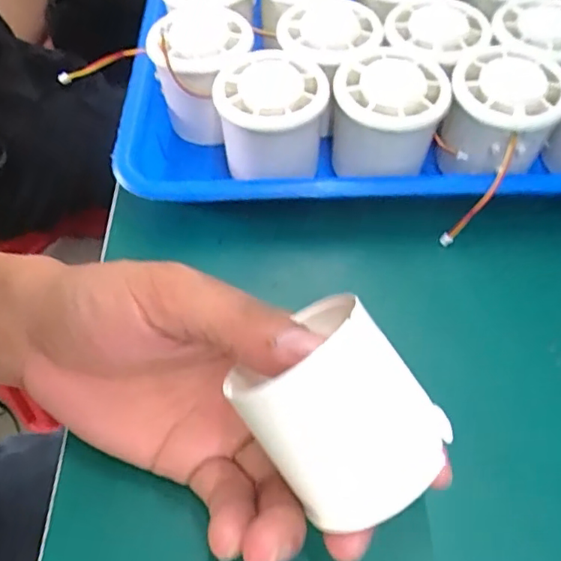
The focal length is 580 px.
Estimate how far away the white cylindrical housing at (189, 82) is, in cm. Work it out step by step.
Edge pixels: (199, 5), (199, 145)
Real size ~ 8.0 cm
Apparent size = 145 - 5 = 140 px
Distance from the camera = focal length * real size / apparent size = 580 * 8.0 / 140 = 33.1 cm
